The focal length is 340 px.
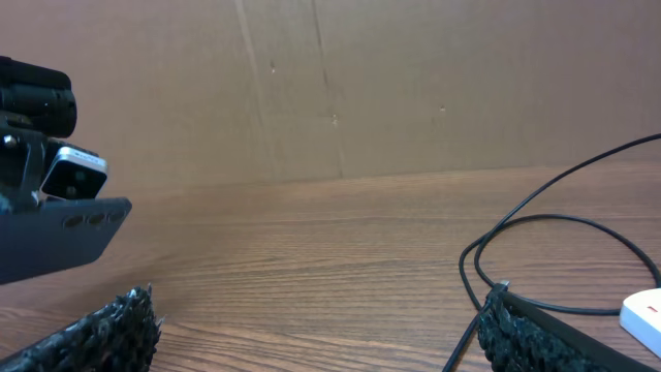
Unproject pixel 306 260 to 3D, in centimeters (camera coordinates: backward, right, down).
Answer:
(-43.6, -2.8, 9.9)

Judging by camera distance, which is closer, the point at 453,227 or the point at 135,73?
the point at 453,227

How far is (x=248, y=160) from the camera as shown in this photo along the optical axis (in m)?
0.714

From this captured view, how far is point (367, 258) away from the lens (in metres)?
0.417

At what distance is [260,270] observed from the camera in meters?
0.436

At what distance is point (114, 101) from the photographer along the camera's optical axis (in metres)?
0.753

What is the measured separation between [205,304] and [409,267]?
9.62 inches

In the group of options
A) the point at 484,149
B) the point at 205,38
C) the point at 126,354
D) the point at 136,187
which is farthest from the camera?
the point at 136,187

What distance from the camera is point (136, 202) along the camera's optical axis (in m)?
0.759

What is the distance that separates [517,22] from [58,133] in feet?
1.992

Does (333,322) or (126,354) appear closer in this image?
(126,354)

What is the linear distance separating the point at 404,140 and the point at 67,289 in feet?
1.896

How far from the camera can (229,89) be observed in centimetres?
66.2

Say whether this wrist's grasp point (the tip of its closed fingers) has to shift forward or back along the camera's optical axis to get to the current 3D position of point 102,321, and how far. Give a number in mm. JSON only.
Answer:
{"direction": "back", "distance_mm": 23}

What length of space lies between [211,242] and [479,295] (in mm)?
388

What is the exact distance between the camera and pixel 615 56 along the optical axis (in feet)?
1.556

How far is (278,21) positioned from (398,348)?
54.3cm

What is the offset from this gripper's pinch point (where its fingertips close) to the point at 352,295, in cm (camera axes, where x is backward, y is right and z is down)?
(-26.9, 2.7, 8.5)

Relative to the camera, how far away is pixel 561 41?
48.5cm

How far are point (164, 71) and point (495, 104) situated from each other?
2.080 feet

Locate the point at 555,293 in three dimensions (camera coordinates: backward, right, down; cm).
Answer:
(-31.4, 21.5, 10.3)

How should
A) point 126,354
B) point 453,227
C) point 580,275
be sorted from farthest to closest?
point 453,227 > point 580,275 > point 126,354

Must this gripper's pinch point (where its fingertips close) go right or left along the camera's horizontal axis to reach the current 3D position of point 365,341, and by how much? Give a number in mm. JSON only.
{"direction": "right", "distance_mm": 34}

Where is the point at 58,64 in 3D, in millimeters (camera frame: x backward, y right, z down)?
(-756, -613, -273)

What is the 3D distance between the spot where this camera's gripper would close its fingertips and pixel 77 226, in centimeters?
24.3

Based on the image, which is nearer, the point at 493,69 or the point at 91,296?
the point at 91,296

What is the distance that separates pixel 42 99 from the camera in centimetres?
32.1
